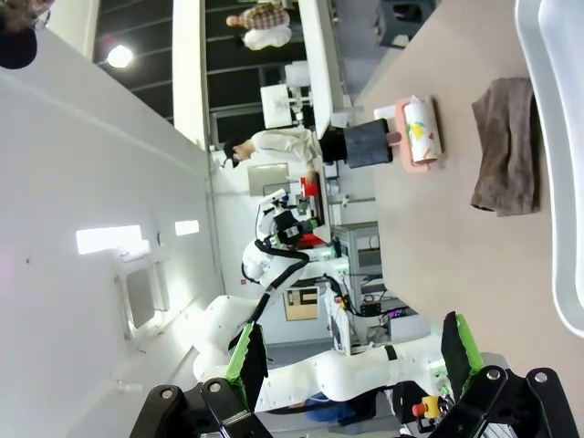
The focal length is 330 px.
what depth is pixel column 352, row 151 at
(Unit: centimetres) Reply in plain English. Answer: In camera coordinates, pixel column 352, row 151 has a depth of 60 cm.
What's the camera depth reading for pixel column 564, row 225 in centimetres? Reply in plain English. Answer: As far as I can tell, pixel column 564, row 225 is 24 cm from the camera.
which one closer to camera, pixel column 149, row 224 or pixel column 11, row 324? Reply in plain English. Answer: In this photo, of pixel column 149, row 224 and pixel column 11, row 324, the one closer to the camera is pixel column 11, row 324.
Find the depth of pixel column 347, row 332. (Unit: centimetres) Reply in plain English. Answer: Pixel column 347, row 332 appears at a camera distance of 222 cm.
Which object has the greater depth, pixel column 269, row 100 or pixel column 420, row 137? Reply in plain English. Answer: In terms of distance to the camera, between pixel column 269, row 100 and pixel column 420, row 137 the larger belongs to pixel column 269, row 100.
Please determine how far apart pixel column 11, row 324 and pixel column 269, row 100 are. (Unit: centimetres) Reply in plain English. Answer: Between pixel column 11, row 324 and pixel column 269, row 100, the distance is 446 cm.
